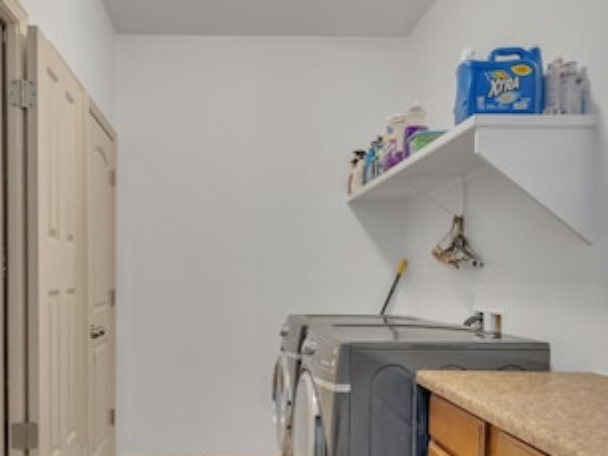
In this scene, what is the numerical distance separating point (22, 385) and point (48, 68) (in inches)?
41.6

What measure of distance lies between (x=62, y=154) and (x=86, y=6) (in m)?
1.01

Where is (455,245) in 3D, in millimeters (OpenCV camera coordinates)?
(678, 98, 2628)

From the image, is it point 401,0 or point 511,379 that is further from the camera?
point 401,0

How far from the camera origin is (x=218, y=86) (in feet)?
11.1

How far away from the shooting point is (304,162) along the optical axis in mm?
3414

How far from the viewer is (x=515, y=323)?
7.18ft

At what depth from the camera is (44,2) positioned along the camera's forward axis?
1971 mm

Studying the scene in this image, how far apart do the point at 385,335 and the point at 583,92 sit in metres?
0.99

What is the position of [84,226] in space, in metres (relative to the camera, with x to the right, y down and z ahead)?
(-1.02, -0.01, 2.40)

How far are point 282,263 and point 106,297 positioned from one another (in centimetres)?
108

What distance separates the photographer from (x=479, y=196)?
8.33 feet

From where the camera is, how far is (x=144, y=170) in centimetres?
325

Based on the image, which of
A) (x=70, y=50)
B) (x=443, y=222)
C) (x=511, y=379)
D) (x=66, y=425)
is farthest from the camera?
(x=443, y=222)

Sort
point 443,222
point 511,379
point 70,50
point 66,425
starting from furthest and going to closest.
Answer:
1. point 443,222
2. point 70,50
3. point 66,425
4. point 511,379

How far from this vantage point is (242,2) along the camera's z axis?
3024mm

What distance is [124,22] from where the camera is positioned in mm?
3157

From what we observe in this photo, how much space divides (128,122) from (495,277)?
7.32 feet

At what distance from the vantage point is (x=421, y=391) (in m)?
1.78

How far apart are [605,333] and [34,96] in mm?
1889

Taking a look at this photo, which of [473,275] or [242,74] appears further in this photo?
[242,74]

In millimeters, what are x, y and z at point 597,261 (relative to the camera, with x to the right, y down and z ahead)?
(869, 115, 1778)
